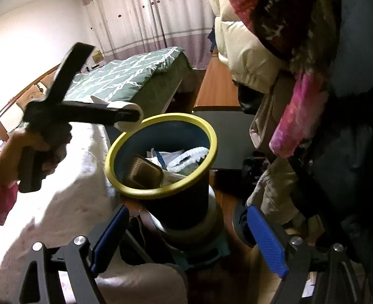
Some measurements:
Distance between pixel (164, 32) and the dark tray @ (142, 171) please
119 inches
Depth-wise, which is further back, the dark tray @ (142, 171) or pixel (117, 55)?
pixel (117, 55)
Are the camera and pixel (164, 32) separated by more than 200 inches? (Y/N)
N
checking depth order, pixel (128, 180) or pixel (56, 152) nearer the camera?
pixel (56, 152)
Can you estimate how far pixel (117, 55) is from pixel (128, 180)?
135 inches
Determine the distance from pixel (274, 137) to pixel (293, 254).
9 inches
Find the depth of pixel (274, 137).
9 inches
